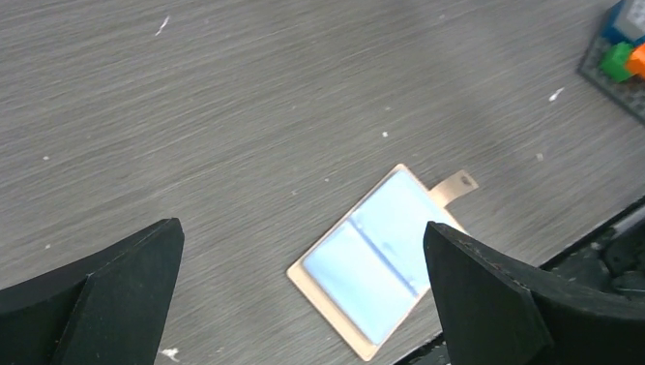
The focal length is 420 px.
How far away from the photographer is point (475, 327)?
0.11 meters

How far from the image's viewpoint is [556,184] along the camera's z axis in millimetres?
466

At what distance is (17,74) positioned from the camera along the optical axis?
13.54 inches

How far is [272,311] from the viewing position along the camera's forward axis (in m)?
0.35

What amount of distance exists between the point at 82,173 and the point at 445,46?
1.284 ft

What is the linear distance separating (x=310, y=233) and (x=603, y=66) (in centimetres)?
42.1

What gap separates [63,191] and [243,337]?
0.19 metres

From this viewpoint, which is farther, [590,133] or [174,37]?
[590,133]

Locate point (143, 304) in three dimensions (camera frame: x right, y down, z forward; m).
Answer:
(-0.049, 0.034, 0.114)

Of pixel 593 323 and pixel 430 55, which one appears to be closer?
pixel 593 323

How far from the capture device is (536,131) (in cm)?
47.7

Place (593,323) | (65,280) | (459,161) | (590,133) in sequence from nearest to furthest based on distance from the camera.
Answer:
(593,323)
(65,280)
(459,161)
(590,133)

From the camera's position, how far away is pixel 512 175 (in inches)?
17.80

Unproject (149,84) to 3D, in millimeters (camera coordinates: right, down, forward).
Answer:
(-157, -89, 372)

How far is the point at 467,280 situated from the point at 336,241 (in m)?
0.26

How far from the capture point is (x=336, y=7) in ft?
1.47

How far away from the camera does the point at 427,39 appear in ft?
1.54

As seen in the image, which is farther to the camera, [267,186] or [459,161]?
[459,161]

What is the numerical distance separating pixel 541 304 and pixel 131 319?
0.311 feet

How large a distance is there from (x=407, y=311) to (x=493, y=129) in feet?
0.73

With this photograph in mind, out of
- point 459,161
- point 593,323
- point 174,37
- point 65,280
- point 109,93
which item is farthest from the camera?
point 459,161

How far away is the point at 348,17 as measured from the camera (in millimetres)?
448

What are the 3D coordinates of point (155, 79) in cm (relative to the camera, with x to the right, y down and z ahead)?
(-15.3, -9.3, 37.4)
